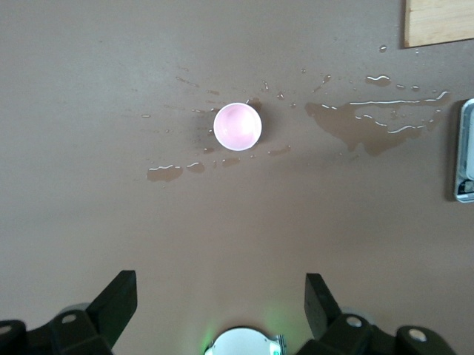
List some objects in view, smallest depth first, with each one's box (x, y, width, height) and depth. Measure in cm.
wooden board: [404, 0, 70, 47], 48.0 cm
pink cup: [213, 103, 48, 48], 50.4 cm

